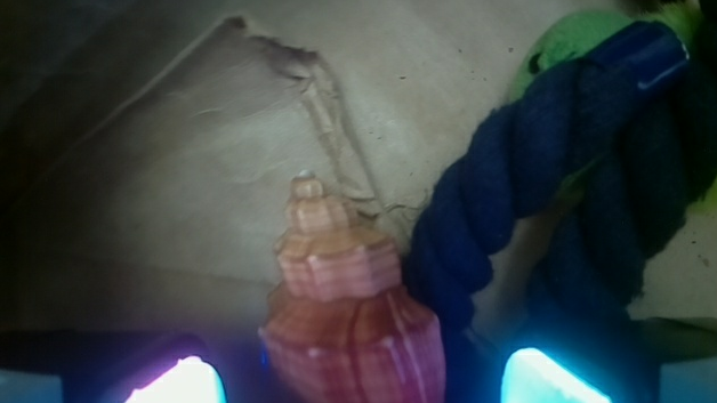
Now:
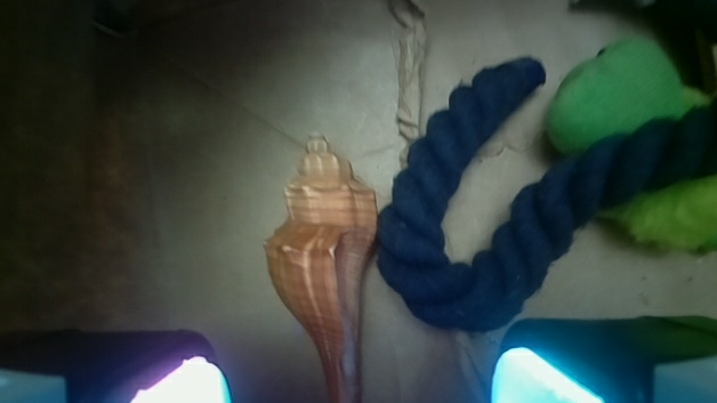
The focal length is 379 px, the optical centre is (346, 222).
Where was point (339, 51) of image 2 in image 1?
[233, 145]
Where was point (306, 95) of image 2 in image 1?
[219, 217]
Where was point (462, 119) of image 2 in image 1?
moved
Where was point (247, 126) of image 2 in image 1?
[167, 287]
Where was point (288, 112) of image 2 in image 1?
[208, 248]
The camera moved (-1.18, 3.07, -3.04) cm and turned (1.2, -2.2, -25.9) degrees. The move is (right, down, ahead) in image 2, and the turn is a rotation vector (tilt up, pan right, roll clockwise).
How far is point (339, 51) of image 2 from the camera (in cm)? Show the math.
Same point in image 1: (233, 145)
Lens distortion: small
Corrected for the turn = (233, 145) rotated by (-1.2, 2.2, 25.9) degrees = (291, 116)
Parallax in y = 116 - 51 = 65 px
Pixels from centre = 116 - 222 = -106 px
Depth = (focal length * move down - pixels from centre * move ahead) / parallax = (379 * 3.07 - (-106) * (-3.04)) / 65 = (1163.53 - 322.24) / 65 = 841.29 / 65 = 12.9 cm
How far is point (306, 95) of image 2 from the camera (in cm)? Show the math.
Same point in image 1: (219, 217)
Lens distortion: small
Corrected for the turn = (219, 217) rotated by (-1.2, 2.2, 25.9) degrees = (248, 174)
Parallax in y = 174 - 95 = 79 px
Pixels from centre = 174 - 222 = -48 px
Depth = (focal length * move down - pixels from centre * move ahead) / parallax = (379 * 3.07 - (-48) * (-3.04)) / 79 = (1163.53 - 145.92) / 79 = 1017.61 / 79 = 12.9 cm
